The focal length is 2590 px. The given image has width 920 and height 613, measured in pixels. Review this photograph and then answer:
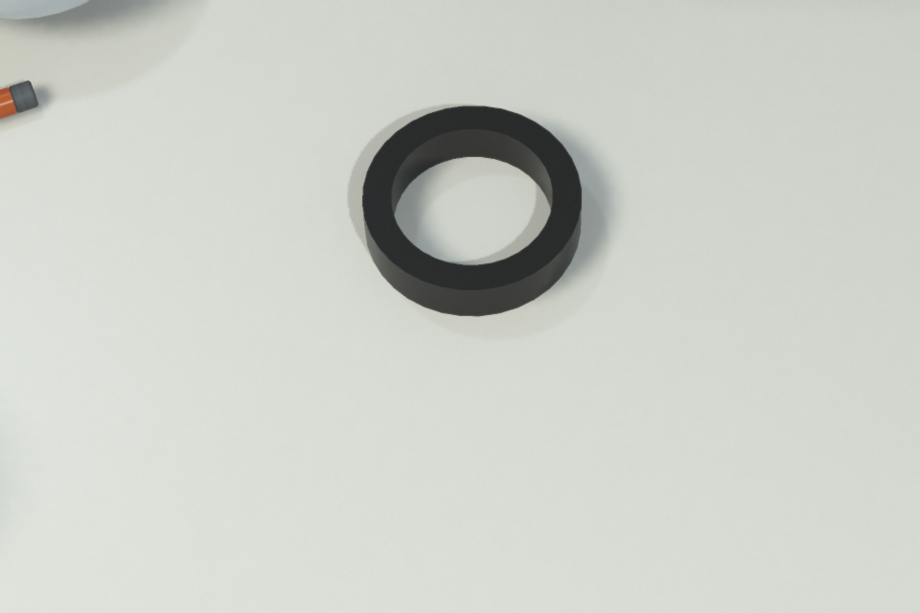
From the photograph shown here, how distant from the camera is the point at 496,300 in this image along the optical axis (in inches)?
47.25

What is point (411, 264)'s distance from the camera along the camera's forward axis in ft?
3.930

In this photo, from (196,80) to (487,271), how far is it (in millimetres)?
193

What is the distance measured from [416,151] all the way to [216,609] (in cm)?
24.4

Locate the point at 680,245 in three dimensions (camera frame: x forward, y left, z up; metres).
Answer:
(1.228, -0.105, 0.029)

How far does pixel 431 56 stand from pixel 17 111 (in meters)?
0.206

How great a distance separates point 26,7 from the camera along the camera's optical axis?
1.251m

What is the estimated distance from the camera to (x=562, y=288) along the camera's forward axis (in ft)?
3.994

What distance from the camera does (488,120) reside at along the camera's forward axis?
1238 mm

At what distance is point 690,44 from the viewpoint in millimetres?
1287

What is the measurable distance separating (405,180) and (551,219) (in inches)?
3.11

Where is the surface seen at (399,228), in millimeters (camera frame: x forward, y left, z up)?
(1208, 28, 36)

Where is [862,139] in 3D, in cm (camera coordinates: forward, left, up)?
(125.6, -19.6, 8.1)

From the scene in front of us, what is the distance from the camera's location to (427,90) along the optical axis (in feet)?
4.188

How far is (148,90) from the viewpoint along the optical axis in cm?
128.1

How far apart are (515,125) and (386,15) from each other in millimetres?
108

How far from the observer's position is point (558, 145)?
1230 millimetres

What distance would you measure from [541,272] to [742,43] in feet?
0.582
